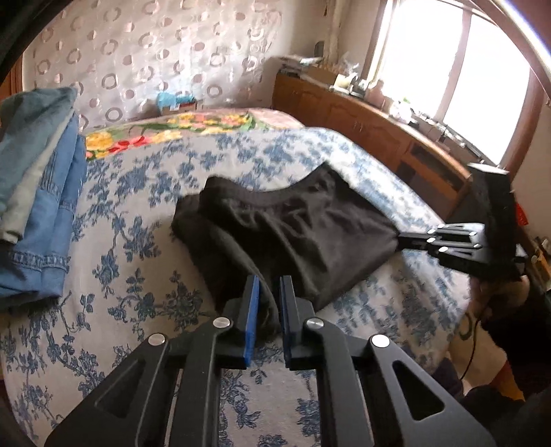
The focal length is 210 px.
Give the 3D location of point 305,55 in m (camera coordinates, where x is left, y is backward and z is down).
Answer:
(-0.366, -1.623, -1.839)

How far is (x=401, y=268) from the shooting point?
0.696 ft

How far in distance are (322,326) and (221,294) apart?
9.3 centimetres

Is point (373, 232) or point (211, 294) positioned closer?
point (211, 294)

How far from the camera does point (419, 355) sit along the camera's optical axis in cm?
14.0

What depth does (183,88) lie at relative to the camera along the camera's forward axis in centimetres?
141.3

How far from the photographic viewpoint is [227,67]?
1431 mm

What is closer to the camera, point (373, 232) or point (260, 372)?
point (260, 372)

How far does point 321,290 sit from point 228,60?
2.011m

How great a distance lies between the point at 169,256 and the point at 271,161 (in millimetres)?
207

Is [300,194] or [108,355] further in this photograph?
[300,194]

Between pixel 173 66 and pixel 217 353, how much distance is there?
1.976 meters

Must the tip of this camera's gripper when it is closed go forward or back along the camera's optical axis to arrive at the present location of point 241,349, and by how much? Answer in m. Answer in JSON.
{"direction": "back", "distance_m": 0.065}

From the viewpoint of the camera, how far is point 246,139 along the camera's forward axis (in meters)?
0.349

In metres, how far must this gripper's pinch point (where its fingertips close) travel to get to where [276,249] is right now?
0.042

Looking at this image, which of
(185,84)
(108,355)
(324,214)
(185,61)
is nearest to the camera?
(108,355)

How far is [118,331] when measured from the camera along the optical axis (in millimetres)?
118

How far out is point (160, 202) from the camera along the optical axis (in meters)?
0.215

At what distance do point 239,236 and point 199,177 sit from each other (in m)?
0.132

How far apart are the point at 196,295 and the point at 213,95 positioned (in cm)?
196.3

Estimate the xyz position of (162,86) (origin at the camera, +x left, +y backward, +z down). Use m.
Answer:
(0.903, -1.297, -1.211)

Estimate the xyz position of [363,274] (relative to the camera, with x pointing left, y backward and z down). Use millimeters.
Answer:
(-89, -188, 41)

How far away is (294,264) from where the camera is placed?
6.38 inches

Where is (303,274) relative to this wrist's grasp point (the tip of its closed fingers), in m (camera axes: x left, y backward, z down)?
(-0.026, -0.029, -0.002)

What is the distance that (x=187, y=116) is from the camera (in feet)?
3.393

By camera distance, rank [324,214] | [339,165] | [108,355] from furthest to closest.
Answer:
[339,165] > [324,214] > [108,355]

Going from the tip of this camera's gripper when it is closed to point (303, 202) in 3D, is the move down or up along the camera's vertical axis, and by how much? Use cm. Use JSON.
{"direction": "up", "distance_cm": 6.5}
